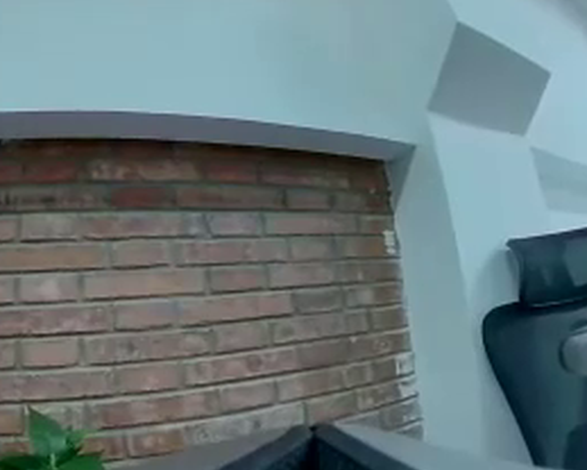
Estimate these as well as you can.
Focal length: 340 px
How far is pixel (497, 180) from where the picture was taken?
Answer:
Roughly 76.7 centimeters
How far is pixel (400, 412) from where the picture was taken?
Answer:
Roughly 73.0 centimeters
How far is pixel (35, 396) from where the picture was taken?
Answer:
Roughly 48.9 centimeters
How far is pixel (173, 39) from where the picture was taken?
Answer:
Roughly 61.1 centimeters
